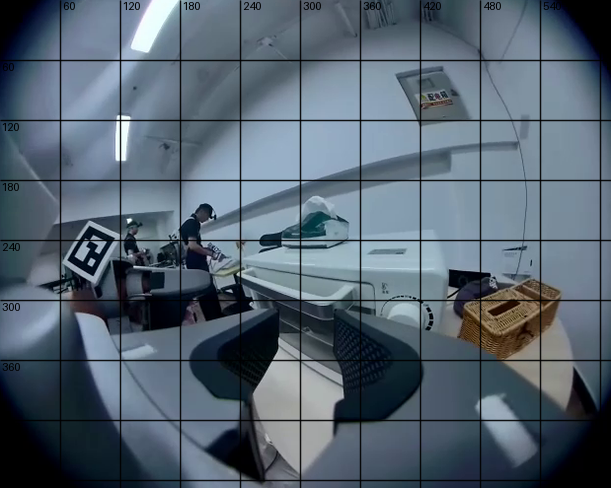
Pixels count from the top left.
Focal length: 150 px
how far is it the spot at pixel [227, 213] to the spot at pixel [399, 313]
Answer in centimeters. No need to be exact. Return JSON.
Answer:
{"answer_cm": 230}
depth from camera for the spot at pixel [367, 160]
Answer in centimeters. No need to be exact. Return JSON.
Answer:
{"answer_cm": 99}
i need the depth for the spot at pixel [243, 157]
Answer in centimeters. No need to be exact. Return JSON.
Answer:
{"answer_cm": 165}
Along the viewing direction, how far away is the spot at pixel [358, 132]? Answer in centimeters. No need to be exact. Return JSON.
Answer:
{"answer_cm": 96}
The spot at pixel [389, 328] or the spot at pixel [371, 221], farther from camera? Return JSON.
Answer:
{"answer": "spot at pixel [371, 221]"}
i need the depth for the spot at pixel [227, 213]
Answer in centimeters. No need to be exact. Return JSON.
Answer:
{"answer_cm": 200}
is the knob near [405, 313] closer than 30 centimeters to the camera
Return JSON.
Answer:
{"answer": true}
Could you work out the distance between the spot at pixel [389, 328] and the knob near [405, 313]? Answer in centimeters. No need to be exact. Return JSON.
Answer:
{"answer_cm": 6}
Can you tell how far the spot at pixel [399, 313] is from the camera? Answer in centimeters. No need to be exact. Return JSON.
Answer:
{"answer_cm": 12}
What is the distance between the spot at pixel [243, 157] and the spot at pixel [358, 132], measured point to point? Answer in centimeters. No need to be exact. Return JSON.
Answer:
{"answer_cm": 141}
